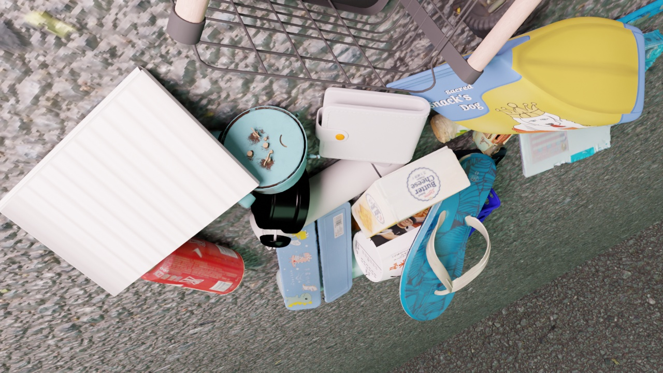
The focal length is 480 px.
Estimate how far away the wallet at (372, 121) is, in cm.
54.5
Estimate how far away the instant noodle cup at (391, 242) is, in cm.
79.4
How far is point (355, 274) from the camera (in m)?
0.828
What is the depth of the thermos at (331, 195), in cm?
63.4
